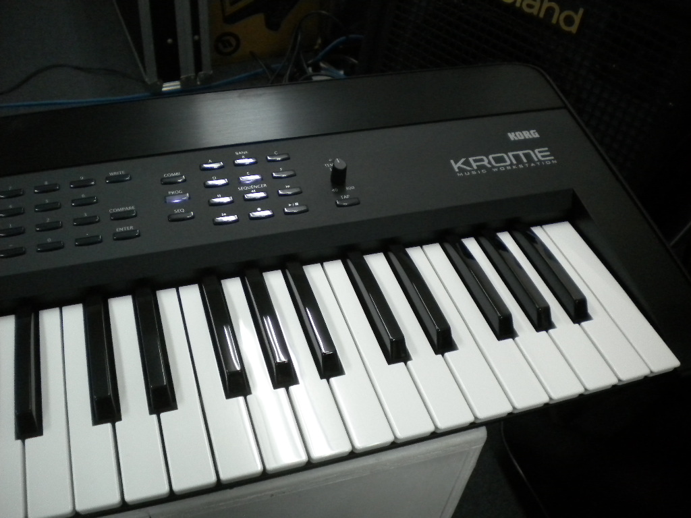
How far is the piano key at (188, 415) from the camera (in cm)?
38.9
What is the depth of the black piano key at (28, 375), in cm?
37.7
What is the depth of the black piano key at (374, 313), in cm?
43.3
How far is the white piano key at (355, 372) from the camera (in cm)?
41.3
